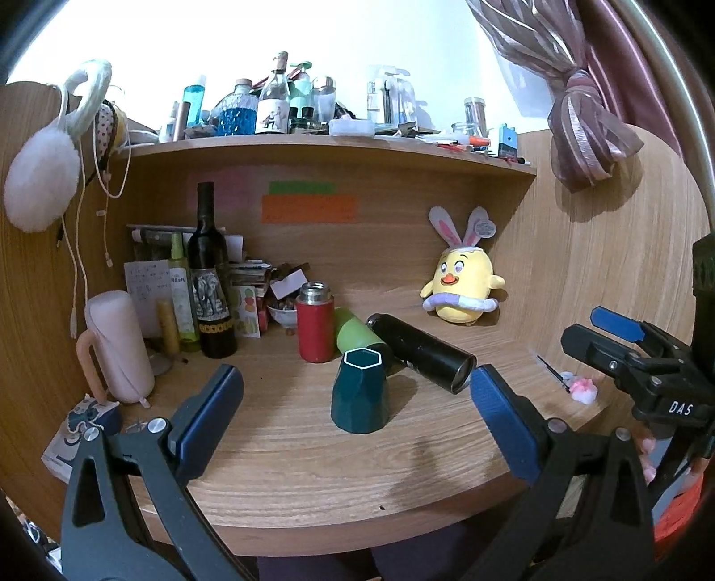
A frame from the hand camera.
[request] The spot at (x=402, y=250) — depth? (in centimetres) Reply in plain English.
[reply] The range from the camera to the spot at (x=402, y=250) is 65.8 centimetres.
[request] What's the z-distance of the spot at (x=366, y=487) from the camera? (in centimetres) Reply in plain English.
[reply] From the viewpoint of this photo, the spot at (x=366, y=487) is 22.1 centimetres away.
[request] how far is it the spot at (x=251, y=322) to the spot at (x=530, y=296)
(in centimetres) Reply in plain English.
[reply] distance from the spot at (x=251, y=322) to the spot at (x=530, y=296) is roughly 56.7 centimetres
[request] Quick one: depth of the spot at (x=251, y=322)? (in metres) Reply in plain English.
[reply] The distance from the camera to the spot at (x=251, y=322) is 0.504 metres.
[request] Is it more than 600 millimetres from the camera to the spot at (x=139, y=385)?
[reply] No.
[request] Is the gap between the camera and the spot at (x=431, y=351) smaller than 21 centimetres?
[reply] No.
